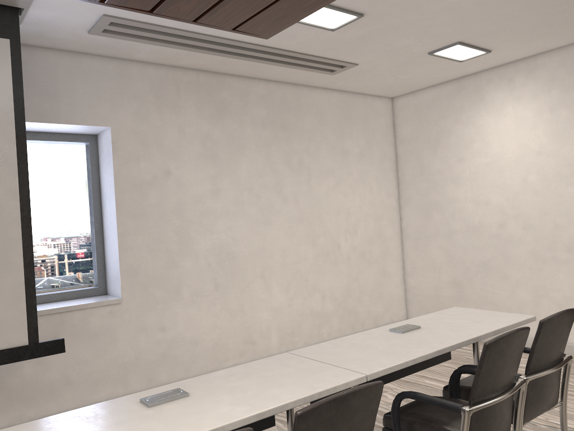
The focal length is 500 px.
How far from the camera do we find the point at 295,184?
529cm

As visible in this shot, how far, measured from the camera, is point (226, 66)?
15.1ft

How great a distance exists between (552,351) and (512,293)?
286cm

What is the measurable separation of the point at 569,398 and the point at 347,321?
2.41 m

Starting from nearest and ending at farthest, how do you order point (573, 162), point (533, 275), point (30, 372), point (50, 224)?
point (30, 372), point (50, 224), point (573, 162), point (533, 275)

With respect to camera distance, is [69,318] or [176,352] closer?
[69,318]

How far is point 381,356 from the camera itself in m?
2.42

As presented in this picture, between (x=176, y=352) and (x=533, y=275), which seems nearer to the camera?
(x=176, y=352)

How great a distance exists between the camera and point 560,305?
4799mm

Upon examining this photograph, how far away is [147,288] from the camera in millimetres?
4257

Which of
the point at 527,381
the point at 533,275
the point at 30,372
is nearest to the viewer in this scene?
the point at 527,381

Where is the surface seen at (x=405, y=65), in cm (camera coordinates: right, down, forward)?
(118, -149, 496)

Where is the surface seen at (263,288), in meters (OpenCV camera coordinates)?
(-0.23, 0.73, 4.99)

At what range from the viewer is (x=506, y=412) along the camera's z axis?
7.51 feet

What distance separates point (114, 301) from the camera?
4068 millimetres

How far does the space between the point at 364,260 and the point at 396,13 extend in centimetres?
300

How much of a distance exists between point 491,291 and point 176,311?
3328 millimetres

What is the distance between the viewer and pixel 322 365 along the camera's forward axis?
234cm

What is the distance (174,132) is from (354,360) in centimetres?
287

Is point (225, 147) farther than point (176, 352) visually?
Yes

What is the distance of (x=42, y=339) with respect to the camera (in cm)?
374

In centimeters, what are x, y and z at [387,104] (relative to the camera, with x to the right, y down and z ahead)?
(126, -139, 625)

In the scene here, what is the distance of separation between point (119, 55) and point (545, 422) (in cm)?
423
